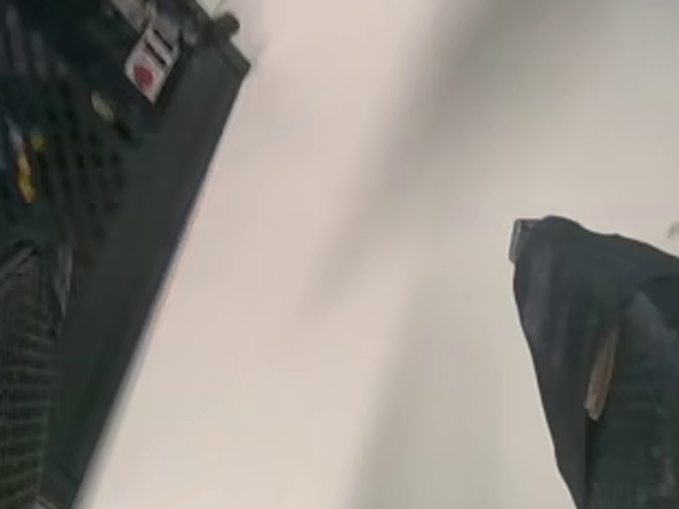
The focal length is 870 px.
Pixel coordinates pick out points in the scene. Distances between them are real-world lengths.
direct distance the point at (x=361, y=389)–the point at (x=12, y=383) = 4.6 in
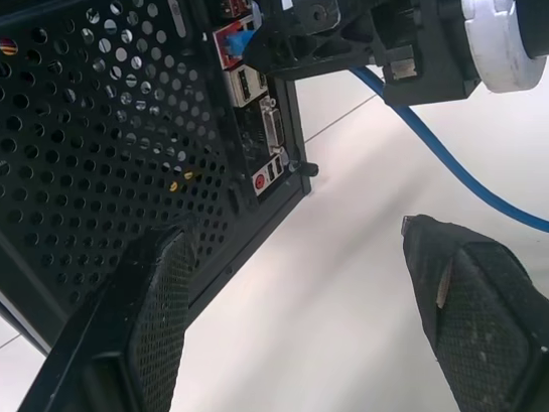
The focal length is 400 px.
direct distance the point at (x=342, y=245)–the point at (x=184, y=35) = 5.8 in
